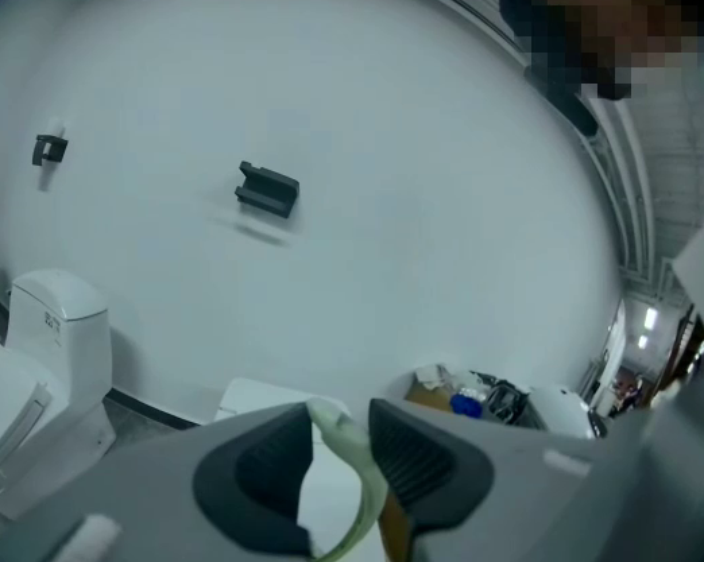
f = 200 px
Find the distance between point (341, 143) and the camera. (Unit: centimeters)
Its depth is about 61.2 cm.
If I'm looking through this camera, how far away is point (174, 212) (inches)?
Roughly 20.5 in.
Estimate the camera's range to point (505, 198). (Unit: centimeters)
Its depth is about 79.4 cm.
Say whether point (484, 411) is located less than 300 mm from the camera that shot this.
No
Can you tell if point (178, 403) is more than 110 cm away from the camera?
No
